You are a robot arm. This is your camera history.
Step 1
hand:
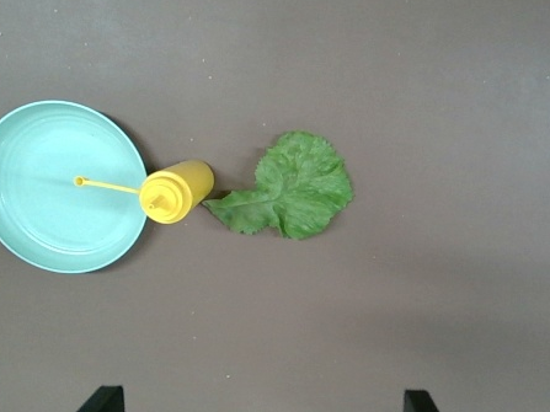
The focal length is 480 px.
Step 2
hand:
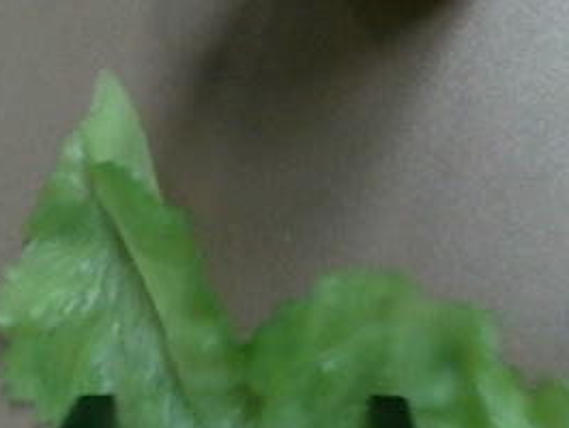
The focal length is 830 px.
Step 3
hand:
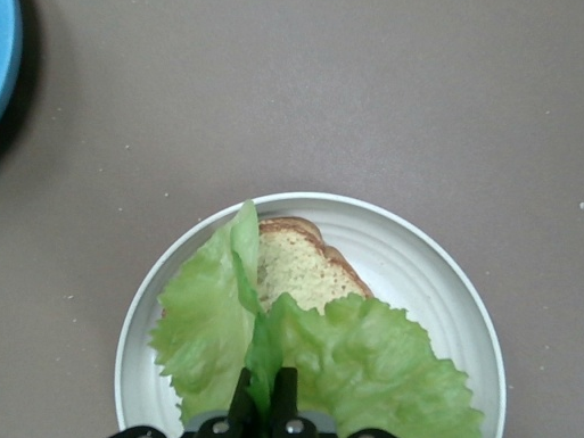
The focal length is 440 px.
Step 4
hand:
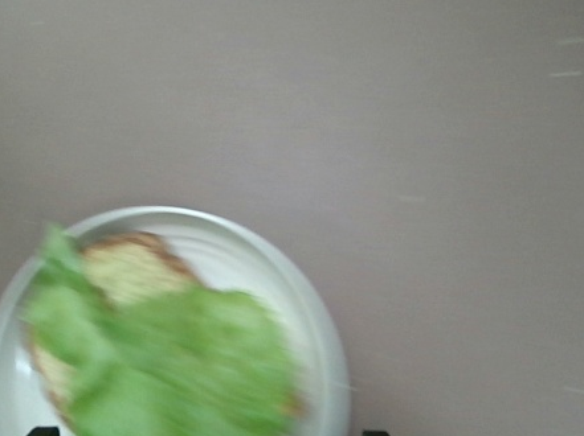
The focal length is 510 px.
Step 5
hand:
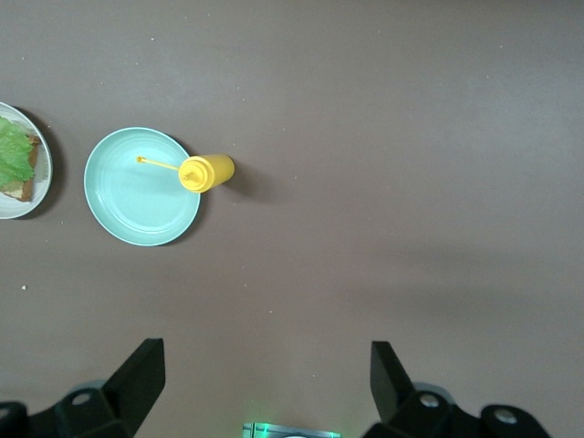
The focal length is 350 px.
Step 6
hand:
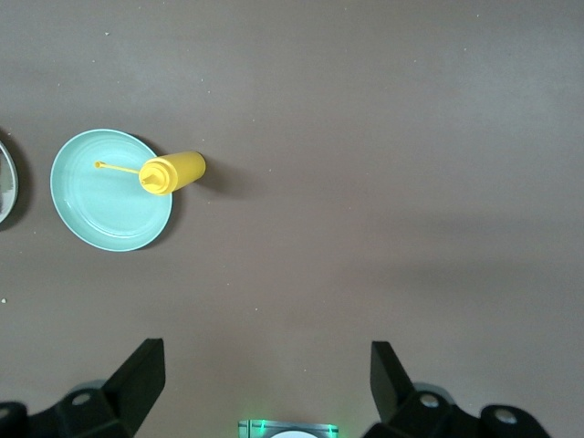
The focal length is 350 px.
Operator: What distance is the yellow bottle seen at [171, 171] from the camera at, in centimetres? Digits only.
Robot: 43.0
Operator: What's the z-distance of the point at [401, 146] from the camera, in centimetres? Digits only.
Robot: 54.2
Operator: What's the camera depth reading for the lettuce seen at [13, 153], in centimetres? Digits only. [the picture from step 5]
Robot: 57.9
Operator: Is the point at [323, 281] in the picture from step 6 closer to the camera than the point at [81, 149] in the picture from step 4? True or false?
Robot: False
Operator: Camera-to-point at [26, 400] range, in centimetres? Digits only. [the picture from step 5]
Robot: 70.5
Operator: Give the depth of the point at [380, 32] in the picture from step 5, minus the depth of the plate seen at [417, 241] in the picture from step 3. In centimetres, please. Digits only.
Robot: 31.1
